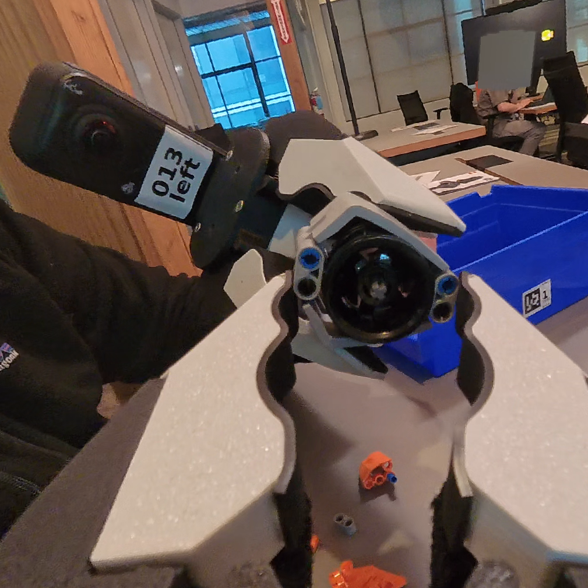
From the camera's viewpoint, the farther of the spot at pixel (254,266) and the blue bin at pixel (545,235) is the blue bin at pixel (545,235).
The range offset of the spot at pixel (395,348) beyond the spot at pixel (102,183) is 25.2 centimetres.
In this image, the depth of the spot at pixel (298,523) is roughly 8.0 centimetres.
